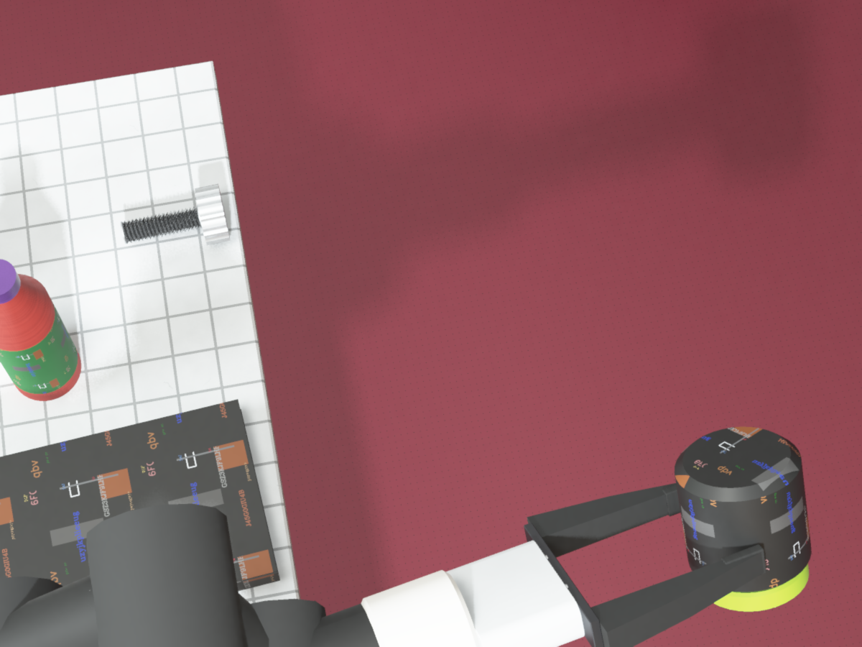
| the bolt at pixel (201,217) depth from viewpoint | 4.3 ft |
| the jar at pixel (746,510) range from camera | 3.2 ft |
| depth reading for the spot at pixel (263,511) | 4.1 ft |
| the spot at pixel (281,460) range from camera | 6.8 ft |
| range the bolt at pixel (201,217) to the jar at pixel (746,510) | 1.8 ft |
